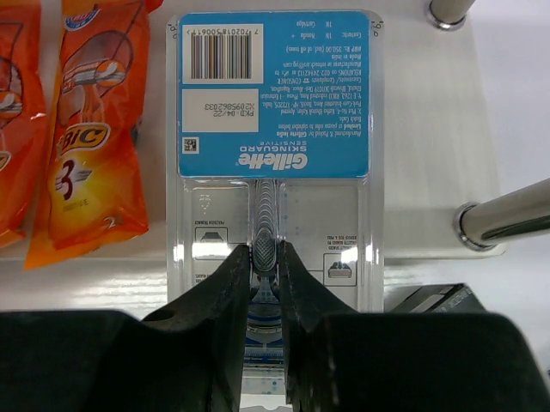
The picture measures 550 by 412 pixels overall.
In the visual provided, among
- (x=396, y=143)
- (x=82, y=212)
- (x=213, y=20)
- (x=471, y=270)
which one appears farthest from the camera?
(x=471, y=270)

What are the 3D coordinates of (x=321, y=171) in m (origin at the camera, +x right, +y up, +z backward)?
(0.019, 0.016, -0.143)

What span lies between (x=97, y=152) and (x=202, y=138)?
6.4 centimetres

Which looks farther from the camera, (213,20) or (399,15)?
(399,15)

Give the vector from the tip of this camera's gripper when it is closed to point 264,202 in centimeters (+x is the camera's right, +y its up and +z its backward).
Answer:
(0.0, 2.2, -0.6)

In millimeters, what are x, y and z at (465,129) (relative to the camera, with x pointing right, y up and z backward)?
(125, 53, -224)

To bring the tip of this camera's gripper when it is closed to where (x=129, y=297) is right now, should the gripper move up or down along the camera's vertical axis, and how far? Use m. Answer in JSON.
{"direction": "down", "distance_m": 0.045}

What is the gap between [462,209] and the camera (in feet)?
0.681

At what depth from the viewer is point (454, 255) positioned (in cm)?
20.2

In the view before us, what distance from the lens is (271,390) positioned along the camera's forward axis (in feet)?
0.521

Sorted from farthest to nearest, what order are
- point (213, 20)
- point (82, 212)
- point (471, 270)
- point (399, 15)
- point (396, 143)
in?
point (471, 270) → point (399, 15) → point (396, 143) → point (82, 212) → point (213, 20)

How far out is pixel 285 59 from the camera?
0.469 ft

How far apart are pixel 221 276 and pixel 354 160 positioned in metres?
0.075

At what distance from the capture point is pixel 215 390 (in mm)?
66

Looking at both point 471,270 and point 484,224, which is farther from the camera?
point 471,270

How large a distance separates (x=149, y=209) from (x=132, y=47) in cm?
9.0

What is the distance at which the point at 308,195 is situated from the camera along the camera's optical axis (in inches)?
6.22

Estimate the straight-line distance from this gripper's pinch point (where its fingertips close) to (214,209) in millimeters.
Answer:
32

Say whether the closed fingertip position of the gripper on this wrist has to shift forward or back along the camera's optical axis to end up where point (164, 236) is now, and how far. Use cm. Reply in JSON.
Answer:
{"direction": "forward", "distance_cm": 4.3}

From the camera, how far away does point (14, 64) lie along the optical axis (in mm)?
192

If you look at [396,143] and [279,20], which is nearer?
[279,20]

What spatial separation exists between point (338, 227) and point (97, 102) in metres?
0.138

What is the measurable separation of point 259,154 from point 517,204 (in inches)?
5.02

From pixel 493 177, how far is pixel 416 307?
0.098m

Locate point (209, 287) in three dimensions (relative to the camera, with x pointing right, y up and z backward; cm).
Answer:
(-1.9, -2.2, -9.5)

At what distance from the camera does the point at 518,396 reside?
2.9 centimetres

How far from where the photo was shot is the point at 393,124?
22.0 centimetres
